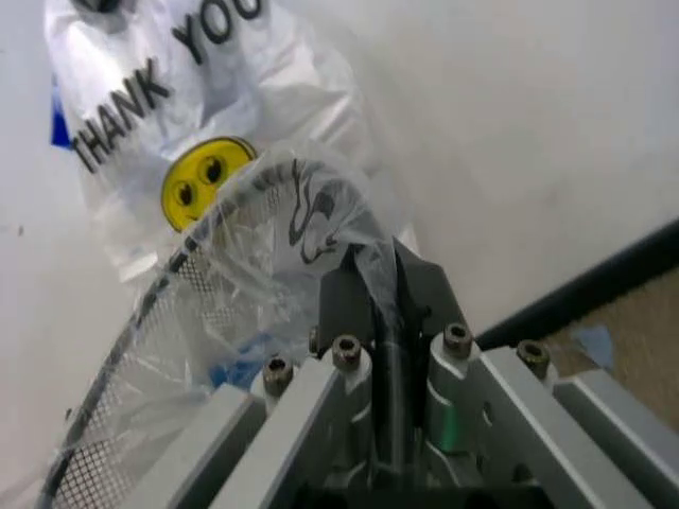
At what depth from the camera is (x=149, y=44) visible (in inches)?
11.83

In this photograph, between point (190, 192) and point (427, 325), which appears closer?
point (427, 325)

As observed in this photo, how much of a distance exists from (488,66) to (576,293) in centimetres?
26.8

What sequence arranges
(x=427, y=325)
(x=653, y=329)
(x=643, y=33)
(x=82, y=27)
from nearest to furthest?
(x=427, y=325) < (x=82, y=27) < (x=643, y=33) < (x=653, y=329)

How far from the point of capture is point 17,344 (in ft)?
1.485

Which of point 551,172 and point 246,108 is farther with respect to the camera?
point 551,172

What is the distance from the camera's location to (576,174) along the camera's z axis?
0.406 m

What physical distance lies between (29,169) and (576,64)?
0.594m

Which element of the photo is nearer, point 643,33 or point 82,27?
point 82,27

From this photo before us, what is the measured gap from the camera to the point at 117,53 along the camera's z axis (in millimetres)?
306

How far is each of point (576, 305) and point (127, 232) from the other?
564 millimetres

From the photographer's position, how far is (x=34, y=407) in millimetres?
493

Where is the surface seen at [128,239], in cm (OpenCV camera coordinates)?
(-22.7, -1.5, 37.6)

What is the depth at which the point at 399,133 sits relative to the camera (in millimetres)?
375

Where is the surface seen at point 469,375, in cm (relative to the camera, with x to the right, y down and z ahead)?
(3.3, 2.2, 8.5)

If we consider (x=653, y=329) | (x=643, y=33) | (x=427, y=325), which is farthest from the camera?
(x=653, y=329)

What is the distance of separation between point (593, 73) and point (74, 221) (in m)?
0.590

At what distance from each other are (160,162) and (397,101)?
0.242 m

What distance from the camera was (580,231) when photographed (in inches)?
17.05

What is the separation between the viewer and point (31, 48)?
330 millimetres

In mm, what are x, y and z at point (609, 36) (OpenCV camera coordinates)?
(283, -172, 354)

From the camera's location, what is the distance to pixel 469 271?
443 mm

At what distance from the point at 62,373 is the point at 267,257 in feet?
1.550
